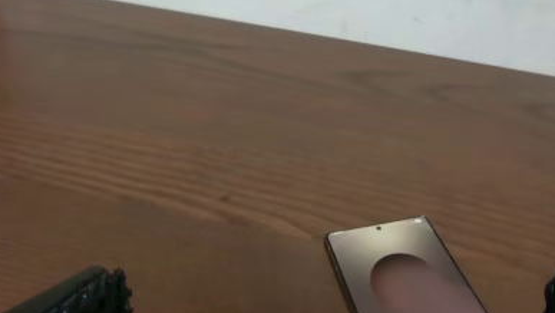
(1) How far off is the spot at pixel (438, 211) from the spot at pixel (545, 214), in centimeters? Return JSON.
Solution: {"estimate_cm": 9}
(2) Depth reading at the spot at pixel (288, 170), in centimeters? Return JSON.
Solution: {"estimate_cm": 38}
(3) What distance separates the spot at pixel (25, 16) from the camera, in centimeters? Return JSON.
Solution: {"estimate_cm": 58}
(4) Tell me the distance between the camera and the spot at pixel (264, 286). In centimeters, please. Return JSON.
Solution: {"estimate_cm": 29}
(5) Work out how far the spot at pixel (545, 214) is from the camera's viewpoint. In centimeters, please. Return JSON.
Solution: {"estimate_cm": 35}
